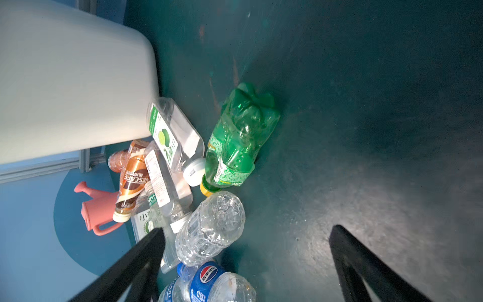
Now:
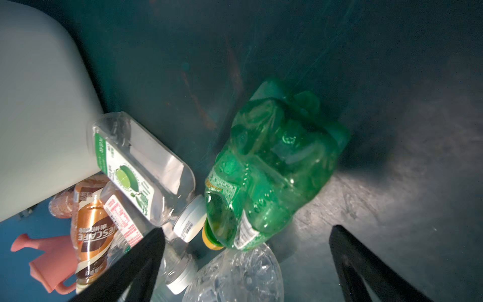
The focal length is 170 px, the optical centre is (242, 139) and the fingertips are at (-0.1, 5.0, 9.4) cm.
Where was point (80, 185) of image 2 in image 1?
[134, 142]
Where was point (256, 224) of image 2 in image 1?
[226, 162]
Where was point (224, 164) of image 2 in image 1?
[217, 129]
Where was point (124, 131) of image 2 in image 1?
[169, 109]
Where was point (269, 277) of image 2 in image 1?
[235, 212]
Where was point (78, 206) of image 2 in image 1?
[129, 155]
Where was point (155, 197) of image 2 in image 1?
[177, 150]
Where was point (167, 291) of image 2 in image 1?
[169, 229]
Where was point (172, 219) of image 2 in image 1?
[184, 167]
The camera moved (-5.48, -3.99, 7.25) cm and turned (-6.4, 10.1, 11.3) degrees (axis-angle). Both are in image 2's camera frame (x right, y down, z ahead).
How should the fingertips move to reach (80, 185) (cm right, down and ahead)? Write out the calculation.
In image 1: (134, 142)
Lens distortion: small, but non-square pixels can throw off triangulation
Depth: about 23.2 cm
Right of the camera: about -22.3 cm
Down from the camera: about 6.0 cm
From the fingertips = (right, down, depth) - fingertips = (-22.3, 6.0, 23.2) - (-0.1, 5.0, 9.4) = (-22.2, 1.0, 13.8) cm
Between the fingers? no
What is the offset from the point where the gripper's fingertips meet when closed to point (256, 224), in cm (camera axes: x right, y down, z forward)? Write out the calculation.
In image 1: (226, 162)
Lens distortion: small
With the camera's turn undone = (226, 162) rotated by (6.4, -10.1, -11.3) degrees = (199, 149)
Parallax in y = 149 - 224 = -75 px
Pixels from centre = 149 - 139 = 10 px
Depth = (focal length * move down - pixels from centre * move ahead) / parallax = (170 * (-3.99) - 10 * 7.25) / (-75) = (-678.3 - 72.5) / (-75) = -750.8 / (-75) = 10.0 cm
Right of the camera: about 0.8 cm
Down from the camera: about 4.7 cm
From the fingertips = (right, down, depth) - fingertips = (0.8, 4.7, 10.0) - (-0.1, 5.0, 9.4) = (0.9, -0.3, 0.6) cm
Between the fingers? maybe
